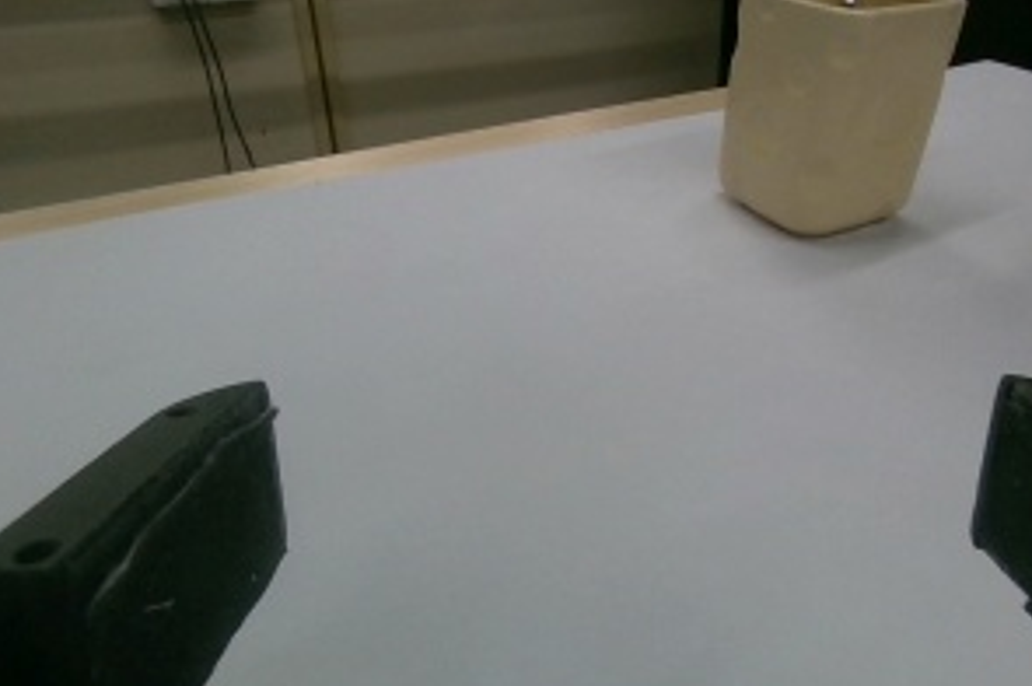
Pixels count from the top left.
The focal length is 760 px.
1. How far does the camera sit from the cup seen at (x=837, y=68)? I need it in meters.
The distance from the camera to the cup seen at (x=837, y=68) is 0.329 m.
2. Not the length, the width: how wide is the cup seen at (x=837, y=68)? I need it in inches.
From the image, the width of the cup seen at (x=837, y=68) is estimated at 3.8 in.
